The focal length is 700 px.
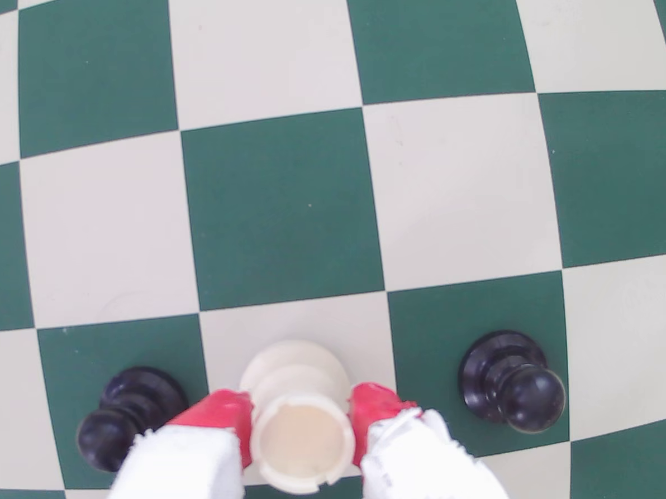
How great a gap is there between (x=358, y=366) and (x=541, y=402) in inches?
1.63

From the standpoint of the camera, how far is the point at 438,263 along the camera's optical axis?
0.137 meters

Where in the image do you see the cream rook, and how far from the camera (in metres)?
(304, 447), 0.101 metres

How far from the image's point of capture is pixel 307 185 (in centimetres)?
13.8

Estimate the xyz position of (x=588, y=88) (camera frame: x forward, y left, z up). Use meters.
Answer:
(0.137, -0.056, 0.036)

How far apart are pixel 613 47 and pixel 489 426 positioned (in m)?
0.089

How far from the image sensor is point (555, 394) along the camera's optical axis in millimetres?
109

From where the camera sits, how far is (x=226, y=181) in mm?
138

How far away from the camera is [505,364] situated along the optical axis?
0.413ft

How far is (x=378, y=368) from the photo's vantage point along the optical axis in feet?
0.450

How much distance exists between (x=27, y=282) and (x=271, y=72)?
0.228ft

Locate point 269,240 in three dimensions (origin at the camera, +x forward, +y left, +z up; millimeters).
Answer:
(138, 13, 2)

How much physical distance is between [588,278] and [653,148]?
0.112ft

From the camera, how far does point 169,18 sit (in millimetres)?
139

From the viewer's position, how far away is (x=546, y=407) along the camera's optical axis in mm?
109
